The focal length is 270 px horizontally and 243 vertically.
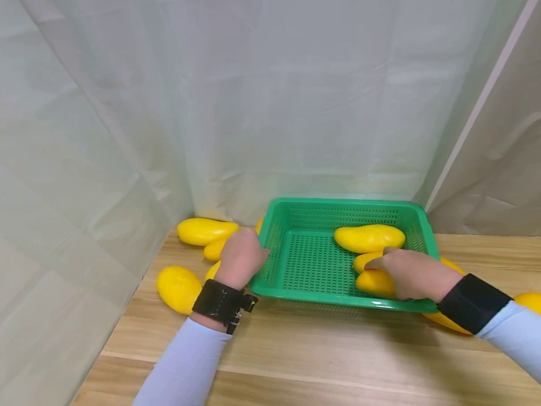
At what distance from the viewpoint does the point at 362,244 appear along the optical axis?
1.926 ft

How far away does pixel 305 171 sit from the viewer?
0.56 meters

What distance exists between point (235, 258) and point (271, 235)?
0.19 metres

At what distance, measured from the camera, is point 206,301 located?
1.282 ft

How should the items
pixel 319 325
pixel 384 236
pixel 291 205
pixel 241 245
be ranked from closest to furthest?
pixel 241 245, pixel 319 325, pixel 384 236, pixel 291 205

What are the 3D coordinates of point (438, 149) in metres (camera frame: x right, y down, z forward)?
(0.317, -0.111, 0.481)

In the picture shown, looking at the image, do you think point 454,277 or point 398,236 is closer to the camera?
point 454,277

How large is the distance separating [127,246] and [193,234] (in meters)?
0.14

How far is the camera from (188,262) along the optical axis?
0.67m

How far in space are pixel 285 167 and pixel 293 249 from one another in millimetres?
230

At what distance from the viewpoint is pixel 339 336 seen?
0.50 m

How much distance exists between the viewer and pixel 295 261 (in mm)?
622

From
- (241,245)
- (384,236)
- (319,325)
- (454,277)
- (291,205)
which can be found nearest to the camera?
(454,277)

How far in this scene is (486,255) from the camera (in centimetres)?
56.5

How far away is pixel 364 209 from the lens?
2.010 ft

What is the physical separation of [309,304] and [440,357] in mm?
245

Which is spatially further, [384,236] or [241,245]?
[384,236]

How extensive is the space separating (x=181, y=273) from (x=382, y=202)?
18.74 inches

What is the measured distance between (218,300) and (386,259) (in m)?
0.28

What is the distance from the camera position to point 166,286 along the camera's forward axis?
0.56 meters

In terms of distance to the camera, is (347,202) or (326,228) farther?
(326,228)

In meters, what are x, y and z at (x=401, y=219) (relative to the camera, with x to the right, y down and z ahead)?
(0.305, 0.043, 0.598)

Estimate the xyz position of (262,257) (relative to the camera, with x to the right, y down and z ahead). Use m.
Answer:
(-0.014, 0.104, 0.460)
